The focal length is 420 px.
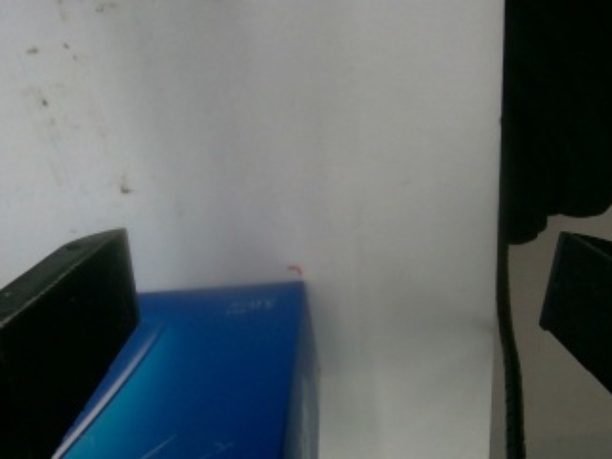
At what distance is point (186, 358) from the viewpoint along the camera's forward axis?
248mm

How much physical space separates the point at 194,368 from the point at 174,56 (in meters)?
0.19

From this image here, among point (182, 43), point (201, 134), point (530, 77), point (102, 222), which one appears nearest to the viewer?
point (182, 43)

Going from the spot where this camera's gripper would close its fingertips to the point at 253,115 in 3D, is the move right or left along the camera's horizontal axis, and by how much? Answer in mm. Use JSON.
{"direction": "left", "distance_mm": 41}

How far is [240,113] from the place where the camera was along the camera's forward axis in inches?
10.65

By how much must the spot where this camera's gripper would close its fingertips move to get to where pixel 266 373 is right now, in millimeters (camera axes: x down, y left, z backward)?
(72, 29, -115)

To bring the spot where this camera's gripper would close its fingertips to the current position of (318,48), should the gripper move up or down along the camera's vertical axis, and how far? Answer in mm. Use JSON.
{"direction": "up", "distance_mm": 118}

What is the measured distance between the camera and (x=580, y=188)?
0.36 m

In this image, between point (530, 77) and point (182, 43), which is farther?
point (530, 77)

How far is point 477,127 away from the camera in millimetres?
267

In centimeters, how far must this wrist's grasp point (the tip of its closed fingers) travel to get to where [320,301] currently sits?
21.7

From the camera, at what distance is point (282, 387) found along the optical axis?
0.22m

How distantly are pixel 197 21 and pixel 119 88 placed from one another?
0.224 ft

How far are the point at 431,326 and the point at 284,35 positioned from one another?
238 millimetres

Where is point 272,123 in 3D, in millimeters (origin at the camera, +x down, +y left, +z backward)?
(-70, 22, -272)

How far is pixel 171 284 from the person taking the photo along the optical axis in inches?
12.84

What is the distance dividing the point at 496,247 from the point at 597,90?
0.15 m

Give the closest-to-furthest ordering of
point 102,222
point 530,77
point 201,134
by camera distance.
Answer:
point 201,134
point 102,222
point 530,77

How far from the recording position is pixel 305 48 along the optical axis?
25.3 centimetres

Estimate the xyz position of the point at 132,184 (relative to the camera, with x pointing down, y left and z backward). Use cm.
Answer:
(-3.2, 12.4, -29.4)

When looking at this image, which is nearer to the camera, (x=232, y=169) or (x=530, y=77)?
(x=232, y=169)

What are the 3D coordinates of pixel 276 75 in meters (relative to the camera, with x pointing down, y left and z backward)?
(-0.097, 0.019, -0.260)

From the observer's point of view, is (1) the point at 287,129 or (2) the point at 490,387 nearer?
(1) the point at 287,129

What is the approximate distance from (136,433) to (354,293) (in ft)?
0.58

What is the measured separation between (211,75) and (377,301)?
0.660 ft

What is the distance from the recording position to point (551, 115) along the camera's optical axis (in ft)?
1.10

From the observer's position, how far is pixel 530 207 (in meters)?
0.37
